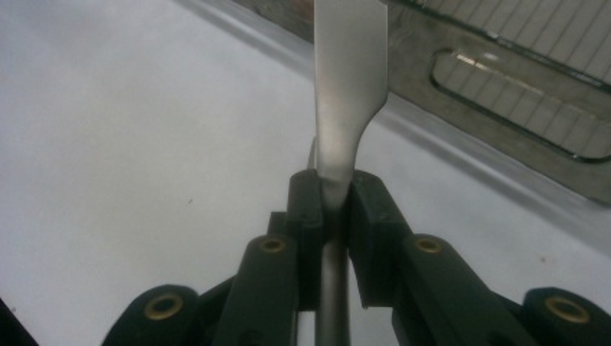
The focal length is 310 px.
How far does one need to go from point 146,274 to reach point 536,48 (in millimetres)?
280

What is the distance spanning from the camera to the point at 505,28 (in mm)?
194

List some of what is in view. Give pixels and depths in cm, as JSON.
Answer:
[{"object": "knife", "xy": [349, 80], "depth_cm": 9.4}, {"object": "bin wall", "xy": [506, 80], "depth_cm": 12.8}]

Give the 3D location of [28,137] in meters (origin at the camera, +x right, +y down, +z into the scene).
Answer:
(-0.211, -0.028, 0.237)

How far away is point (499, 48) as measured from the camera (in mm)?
116

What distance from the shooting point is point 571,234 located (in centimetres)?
16.3

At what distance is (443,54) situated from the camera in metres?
0.137

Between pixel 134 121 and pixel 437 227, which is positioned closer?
pixel 437 227

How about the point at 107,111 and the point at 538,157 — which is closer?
the point at 538,157

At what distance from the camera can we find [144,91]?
0.752 feet

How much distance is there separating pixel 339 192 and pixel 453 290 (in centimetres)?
4.7

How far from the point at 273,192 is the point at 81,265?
138 millimetres

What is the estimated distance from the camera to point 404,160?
0.187 m

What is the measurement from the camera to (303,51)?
21.5 centimetres

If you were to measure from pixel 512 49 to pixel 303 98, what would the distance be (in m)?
0.121

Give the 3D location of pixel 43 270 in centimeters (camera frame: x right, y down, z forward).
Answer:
(-17.6, 6.5, 20.9)

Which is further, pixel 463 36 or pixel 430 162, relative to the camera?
pixel 430 162

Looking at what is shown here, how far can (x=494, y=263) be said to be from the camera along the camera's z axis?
0.166 m
